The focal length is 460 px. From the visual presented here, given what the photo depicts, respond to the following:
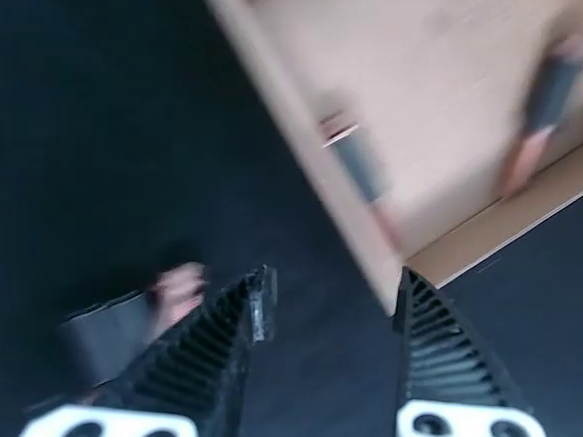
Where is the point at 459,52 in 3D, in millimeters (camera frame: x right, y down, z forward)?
(87, -86, 234)

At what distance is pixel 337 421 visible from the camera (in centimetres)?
26.2

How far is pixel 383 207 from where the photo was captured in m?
0.25

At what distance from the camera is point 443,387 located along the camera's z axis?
89 mm

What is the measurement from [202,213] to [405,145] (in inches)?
4.44

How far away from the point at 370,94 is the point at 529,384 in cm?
19.3

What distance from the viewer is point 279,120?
0.762 ft

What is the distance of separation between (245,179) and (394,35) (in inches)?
4.12

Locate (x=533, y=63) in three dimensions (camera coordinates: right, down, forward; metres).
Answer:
(0.128, -0.082, 0.239)

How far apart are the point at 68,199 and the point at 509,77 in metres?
0.23

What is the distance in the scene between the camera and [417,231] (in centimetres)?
24.9

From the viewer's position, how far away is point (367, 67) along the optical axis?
231 millimetres

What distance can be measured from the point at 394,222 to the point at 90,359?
6.81 inches

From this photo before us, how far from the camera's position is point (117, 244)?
0.776 feet

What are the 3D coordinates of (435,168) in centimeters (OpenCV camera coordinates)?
(7.7, -2.7, 24.4)

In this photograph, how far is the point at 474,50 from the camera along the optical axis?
0.768ft

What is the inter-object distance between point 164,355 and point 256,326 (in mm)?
29

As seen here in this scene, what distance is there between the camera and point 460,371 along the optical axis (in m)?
0.09
